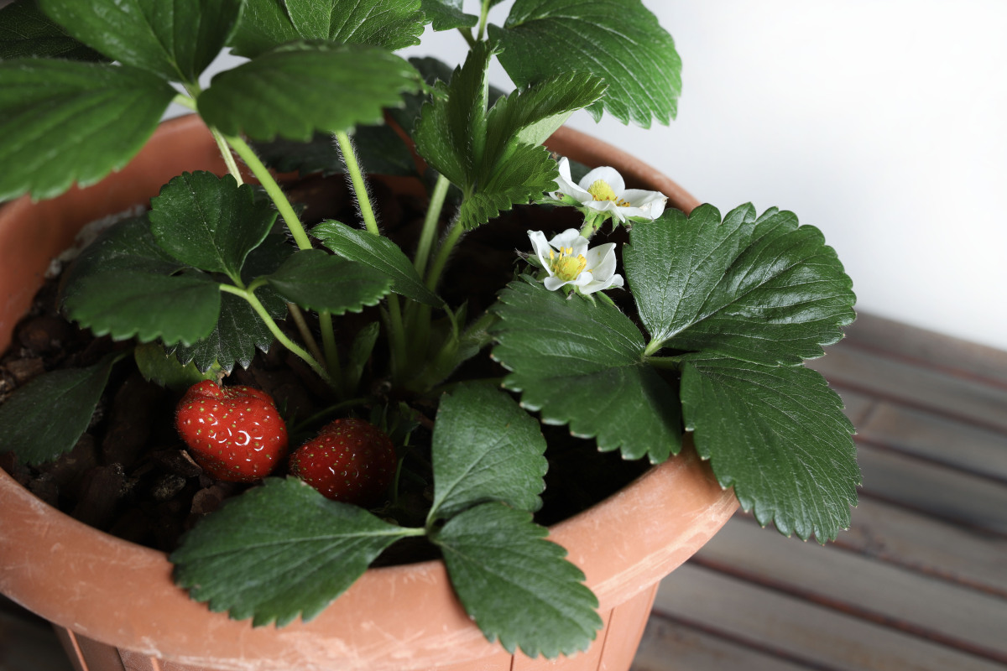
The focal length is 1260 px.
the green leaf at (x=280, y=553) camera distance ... 279 millimeters
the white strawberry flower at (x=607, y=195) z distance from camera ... 351 millimeters
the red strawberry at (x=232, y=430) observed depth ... 315 millimeters
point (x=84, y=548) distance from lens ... 283 millimeters
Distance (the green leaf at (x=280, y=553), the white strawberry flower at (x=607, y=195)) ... 137 millimeters
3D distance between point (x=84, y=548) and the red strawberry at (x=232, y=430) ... 48 millimeters
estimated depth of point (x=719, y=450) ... 297 millimeters
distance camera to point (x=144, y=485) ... 341 millimeters
